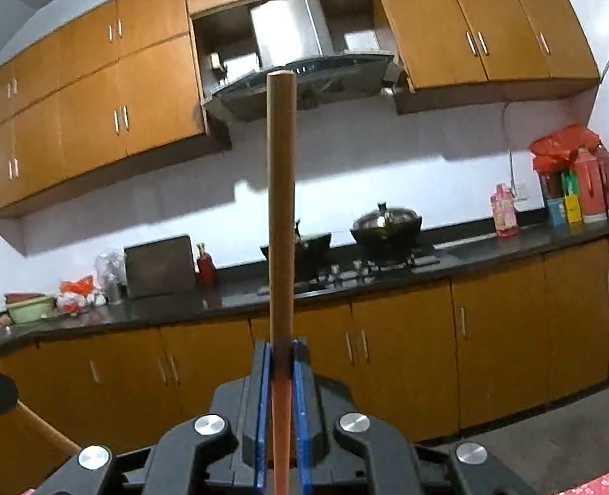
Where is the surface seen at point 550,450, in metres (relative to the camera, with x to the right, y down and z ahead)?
(0.968, 0.768, 1.068)

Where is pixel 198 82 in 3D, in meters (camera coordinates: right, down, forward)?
(-0.473, -0.753, 1.545)

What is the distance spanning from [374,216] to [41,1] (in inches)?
95.20

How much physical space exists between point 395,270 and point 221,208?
0.993 metres

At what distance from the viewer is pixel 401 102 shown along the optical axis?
1705 millimetres

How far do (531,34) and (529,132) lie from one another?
0.572 metres

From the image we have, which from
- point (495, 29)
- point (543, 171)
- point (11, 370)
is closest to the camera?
point (11, 370)

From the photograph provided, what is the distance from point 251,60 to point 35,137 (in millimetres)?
1296

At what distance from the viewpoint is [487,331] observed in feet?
4.271

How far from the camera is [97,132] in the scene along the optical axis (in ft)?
5.270

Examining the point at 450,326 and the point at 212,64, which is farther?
the point at 212,64

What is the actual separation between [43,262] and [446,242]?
8.163 ft

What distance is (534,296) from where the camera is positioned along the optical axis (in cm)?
127.5

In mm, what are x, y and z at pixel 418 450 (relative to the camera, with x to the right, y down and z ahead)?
(25, 44, 71)

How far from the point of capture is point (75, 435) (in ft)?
4.938

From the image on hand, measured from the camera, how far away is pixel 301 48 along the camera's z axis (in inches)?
61.31

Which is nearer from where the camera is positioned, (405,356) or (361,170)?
(405,356)

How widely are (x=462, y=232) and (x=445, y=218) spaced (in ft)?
0.378

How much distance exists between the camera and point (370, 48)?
1.828 metres

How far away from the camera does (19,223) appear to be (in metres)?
2.091

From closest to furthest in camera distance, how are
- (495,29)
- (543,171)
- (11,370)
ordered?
(11,370) → (495,29) → (543,171)

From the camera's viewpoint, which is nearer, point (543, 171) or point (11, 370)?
point (11, 370)

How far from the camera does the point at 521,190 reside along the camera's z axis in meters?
1.789
